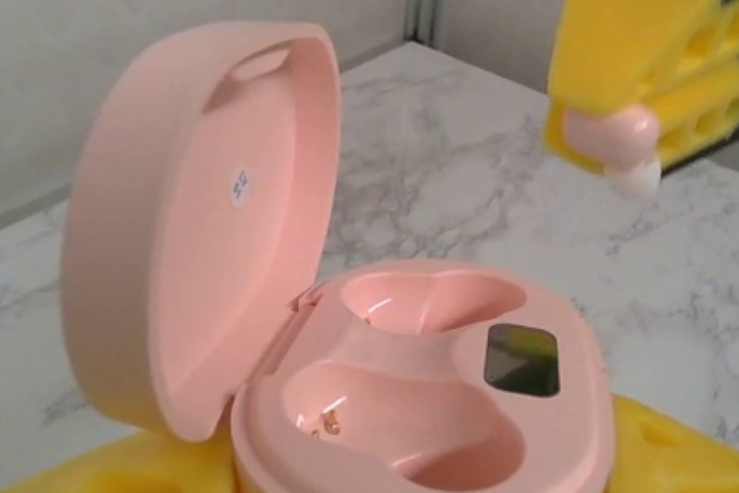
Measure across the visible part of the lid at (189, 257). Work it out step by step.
Real size ~ 4.0 cm
Endpoints: (155, 429), (236, 24)
Size in pixels = sqrt((236 - 155)**2 + (429 - 24)**2) = 413 px
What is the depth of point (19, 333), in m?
0.430
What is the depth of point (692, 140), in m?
0.184
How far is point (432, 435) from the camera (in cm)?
7.5
